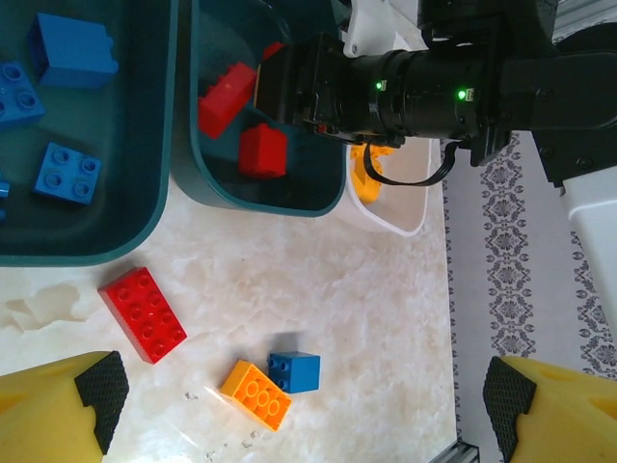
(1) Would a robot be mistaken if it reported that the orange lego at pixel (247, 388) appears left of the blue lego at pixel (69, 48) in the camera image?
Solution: yes
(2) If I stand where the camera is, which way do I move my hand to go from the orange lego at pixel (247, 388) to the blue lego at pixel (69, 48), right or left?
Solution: left
